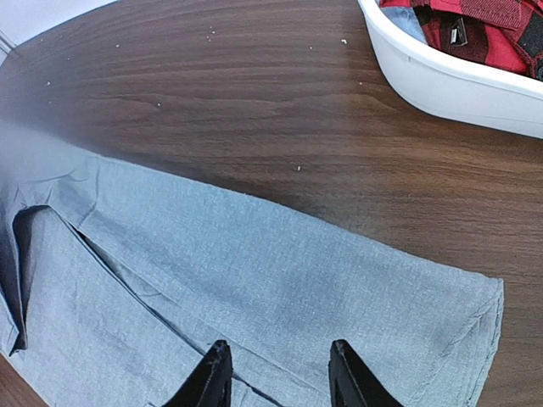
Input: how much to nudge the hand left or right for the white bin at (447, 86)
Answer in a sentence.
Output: My estimate is 10 centimetres right.
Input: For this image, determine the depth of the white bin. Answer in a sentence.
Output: Its depth is about 14 centimetres.
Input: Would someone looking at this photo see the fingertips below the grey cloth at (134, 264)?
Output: Yes.
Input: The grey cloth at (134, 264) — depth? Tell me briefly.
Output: Estimated at 19 centimetres.
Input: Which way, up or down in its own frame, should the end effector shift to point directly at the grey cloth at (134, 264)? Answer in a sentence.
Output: You'd move down.
